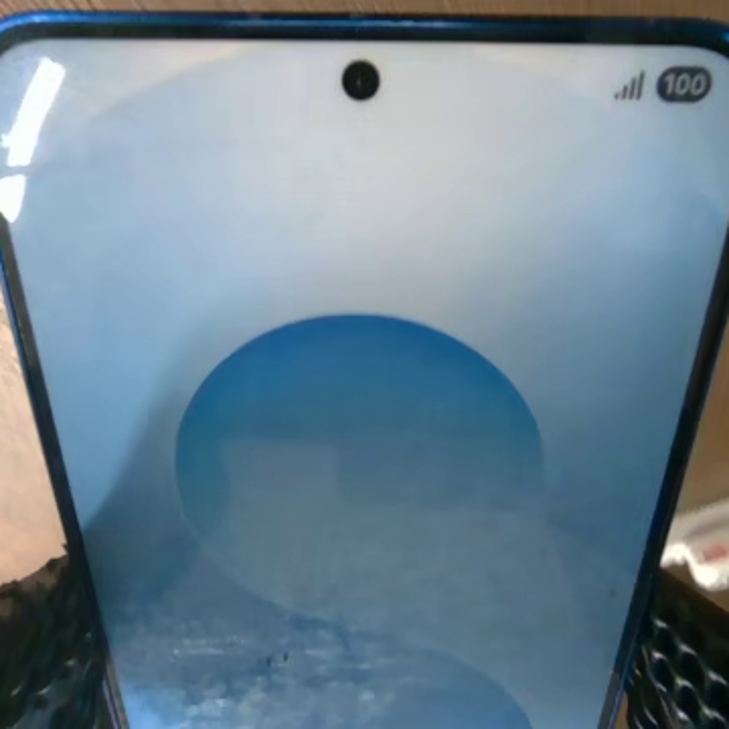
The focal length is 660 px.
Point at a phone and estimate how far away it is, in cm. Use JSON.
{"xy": [371, 231], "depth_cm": 6.8}
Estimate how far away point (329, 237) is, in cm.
6.8
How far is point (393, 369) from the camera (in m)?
0.075
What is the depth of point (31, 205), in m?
0.068
